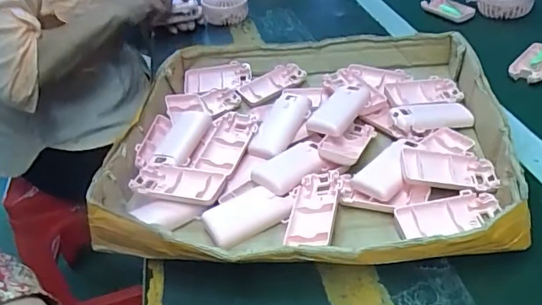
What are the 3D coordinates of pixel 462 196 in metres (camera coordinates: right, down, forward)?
(0.176, 0.041, 0.427)

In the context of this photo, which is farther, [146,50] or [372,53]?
[146,50]

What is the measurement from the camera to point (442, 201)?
424mm

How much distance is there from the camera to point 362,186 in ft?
1.533

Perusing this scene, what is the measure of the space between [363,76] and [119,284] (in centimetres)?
85.7

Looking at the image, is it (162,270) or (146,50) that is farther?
(146,50)

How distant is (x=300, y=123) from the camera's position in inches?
22.00

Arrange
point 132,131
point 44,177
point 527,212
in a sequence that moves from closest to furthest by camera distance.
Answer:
1. point 527,212
2. point 132,131
3. point 44,177

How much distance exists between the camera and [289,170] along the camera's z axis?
49.0 centimetres

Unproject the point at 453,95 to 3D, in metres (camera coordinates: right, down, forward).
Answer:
(0.234, -0.073, 0.594)

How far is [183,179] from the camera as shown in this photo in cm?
51.3

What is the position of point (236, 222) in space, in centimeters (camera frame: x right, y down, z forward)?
(-3.3, 6.7, 46.5)

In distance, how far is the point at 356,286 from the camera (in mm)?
407

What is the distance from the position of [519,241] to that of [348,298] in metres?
0.148

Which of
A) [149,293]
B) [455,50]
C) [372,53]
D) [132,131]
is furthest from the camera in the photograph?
[372,53]

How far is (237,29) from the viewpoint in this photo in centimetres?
92.4

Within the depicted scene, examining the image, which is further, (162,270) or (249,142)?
(249,142)

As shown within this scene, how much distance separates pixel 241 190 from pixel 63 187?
0.640 meters

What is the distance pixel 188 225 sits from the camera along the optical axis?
48.0 centimetres

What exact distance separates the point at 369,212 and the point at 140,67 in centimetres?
74.2

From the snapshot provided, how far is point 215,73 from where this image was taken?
0.707m

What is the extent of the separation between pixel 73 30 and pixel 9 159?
31.5 centimetres

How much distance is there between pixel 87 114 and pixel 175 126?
0.410 meters
